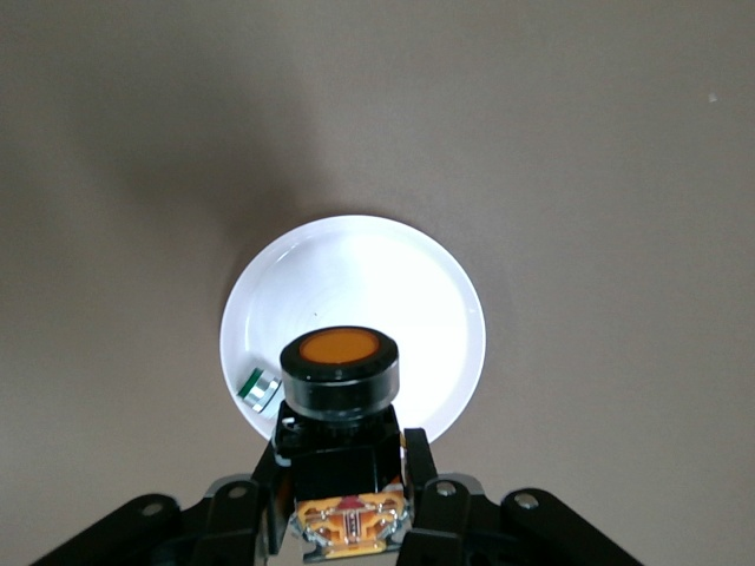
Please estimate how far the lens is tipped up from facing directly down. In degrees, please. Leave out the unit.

12

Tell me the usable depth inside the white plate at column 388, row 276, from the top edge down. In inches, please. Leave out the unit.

0.5

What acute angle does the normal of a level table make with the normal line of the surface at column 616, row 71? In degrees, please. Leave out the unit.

0

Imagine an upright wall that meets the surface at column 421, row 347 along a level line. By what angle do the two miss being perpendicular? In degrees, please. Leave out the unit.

3

